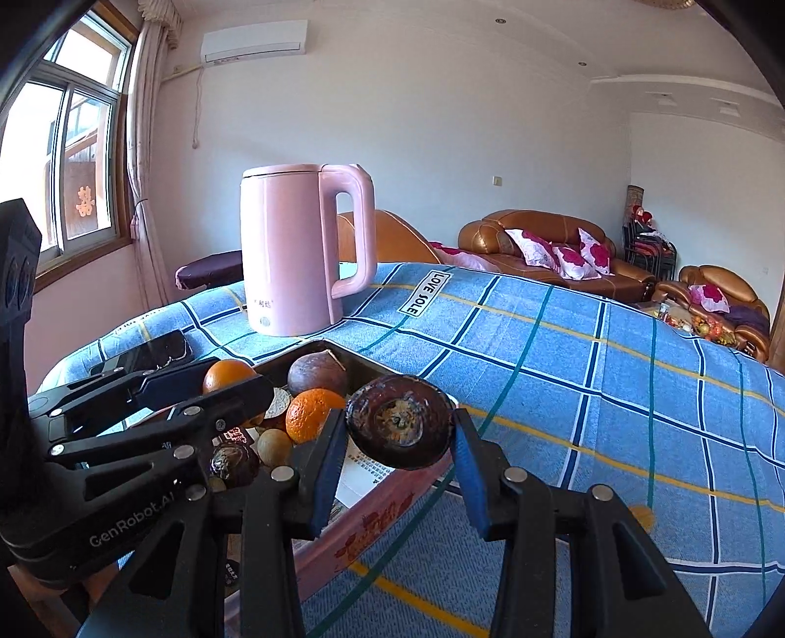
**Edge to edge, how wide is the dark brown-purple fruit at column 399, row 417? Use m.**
roughly 0.039 metres

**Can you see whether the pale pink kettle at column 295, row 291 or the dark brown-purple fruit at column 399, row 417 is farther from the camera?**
The pale pink kettle, by depth.

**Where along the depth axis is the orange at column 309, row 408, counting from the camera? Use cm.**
Roughly 18.5 centimetres.

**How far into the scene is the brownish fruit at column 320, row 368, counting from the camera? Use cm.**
22.1 centimetres or so.

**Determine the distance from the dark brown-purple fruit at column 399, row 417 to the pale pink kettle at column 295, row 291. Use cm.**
Estimated: 28.6 centimetres.

